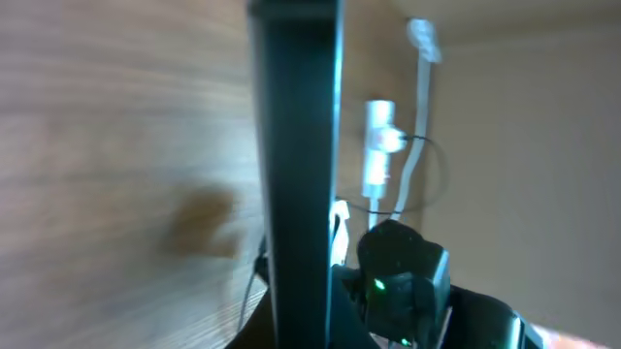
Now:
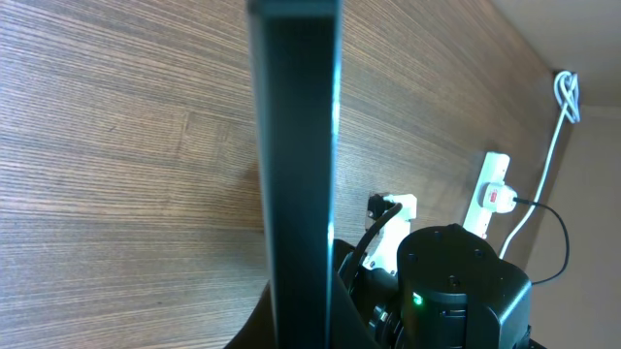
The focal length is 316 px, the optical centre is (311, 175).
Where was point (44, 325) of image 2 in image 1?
out of view
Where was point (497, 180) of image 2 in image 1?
[381, 124]
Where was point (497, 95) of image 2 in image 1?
[365, 48]
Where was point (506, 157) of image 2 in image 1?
[390, 103]
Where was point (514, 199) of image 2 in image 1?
[402, 138]
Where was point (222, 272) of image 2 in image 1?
[142, 277]
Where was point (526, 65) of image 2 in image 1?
[383, 17]
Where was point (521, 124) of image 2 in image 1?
[392, 71]
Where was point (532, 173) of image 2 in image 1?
[410, 112]
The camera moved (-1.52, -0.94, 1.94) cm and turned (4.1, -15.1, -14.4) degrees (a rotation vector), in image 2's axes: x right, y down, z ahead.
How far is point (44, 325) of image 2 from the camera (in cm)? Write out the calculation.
Match in image 1: out of view, so can't triangulate
Depth by eye ≈ 24.1 cm
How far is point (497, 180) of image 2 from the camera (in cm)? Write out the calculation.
Match in image 1: (381, 124)
Lens distortion: small
Without the rotation = (381, 124) rotated by (-4.1, 15.1, 14.4) degrees = (483, 175)
Parallax in x = 483 - 497 = -14 px
Pixels from centre = 483 - 311 = 172 px
Depth = (focal length * move right - pixels from centre * move ahead) / parallax = (316 * (-1.52) - 172 * 1.94) / (-14) = (-480.32 - 333.68) / (-14) = -814 / (-14) = 58.1 cm
